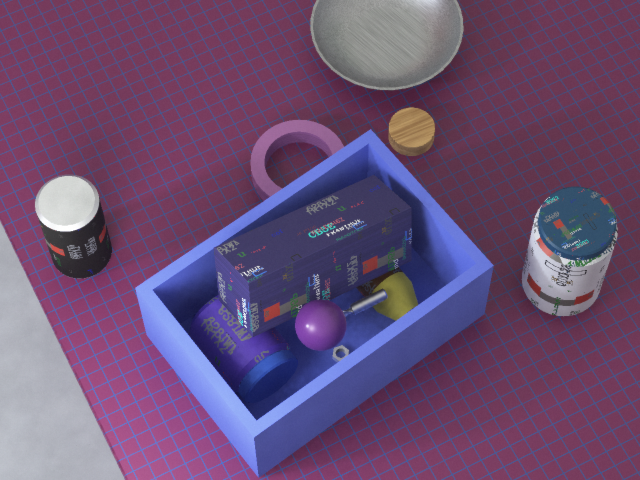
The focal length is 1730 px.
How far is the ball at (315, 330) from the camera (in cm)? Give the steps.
Physical span ≈ 5.0 cm
Edge pixels: (303, 343), (338, 307)
Apparent span = √((338 − 303)² + (343 − 307)²) = 50 px
Depth = focal length × physical span / apparent span = 1730 × 5.0 / 50 = 173.0 cm
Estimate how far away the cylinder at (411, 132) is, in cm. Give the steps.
Physical span ≈ 5.5 cm
Edge pixels: (411, 108), (411, 155)
Apparent span = 155 − 108 = 47 px
Depth = focal length × physical span / apparent span = 1730 × 5.5 / 47 = 202.4 cm
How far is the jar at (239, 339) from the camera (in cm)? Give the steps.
Physical span ≈ 11.9 cm
Edge pixels: (208, 301), (278, 389)
Apparent span = √((278 − 208)² + (389 − 301)²) = 112 px
Depth = focal length × physical span / apparent span = 1730 × 11.9 / 112 = 183.8 cm
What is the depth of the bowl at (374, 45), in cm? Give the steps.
Physical span ≈ 16.4 cm
Edge pixels: (314, 45), (459, 45)
Apparent span = 459 − 314 = 145 px
Depth = focal length × physical span / apparent span = 1730 × 16.4 / 145 = 195.7 cm
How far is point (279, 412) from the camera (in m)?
1.68
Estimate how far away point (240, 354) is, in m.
1.75
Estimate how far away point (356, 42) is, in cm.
200.0
